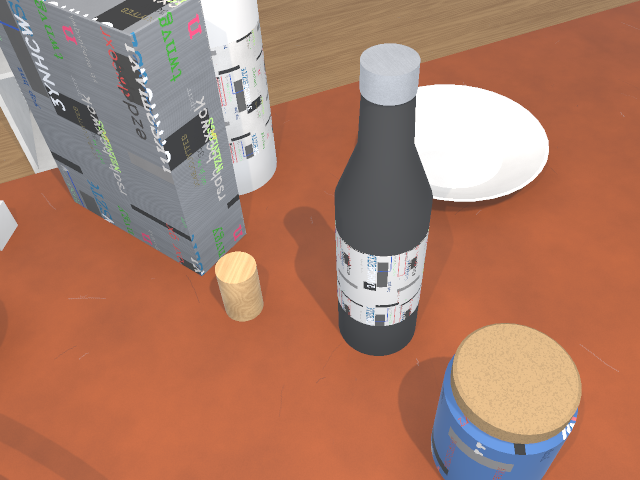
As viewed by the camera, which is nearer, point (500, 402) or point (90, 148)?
point (500, 402)

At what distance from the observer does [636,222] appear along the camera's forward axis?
0.530 m

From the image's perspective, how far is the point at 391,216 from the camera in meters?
0.344

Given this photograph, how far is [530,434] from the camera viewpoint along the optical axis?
0.990 ft

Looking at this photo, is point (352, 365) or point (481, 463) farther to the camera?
point (352, 365)

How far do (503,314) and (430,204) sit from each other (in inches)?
6.21

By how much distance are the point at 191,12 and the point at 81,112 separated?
127 millimetres

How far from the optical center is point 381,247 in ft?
1.180

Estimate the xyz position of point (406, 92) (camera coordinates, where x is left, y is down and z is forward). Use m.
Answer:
(-0.043, -0.073, 0.299)

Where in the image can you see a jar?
(504, 405)

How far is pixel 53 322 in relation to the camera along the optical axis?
0.484 meters

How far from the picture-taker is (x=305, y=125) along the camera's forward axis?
64.3cm

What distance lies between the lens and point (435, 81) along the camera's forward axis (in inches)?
27.07

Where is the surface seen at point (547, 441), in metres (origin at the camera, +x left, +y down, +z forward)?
(-0.119, 0.105, 0.314)

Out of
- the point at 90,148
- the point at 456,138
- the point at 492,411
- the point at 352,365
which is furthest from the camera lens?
the point at 456,138

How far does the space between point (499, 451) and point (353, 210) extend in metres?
0.152

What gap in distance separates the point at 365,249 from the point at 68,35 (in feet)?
0.767

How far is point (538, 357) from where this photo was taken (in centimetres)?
32.8

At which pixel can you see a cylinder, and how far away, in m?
(239, 286), 0.444 m
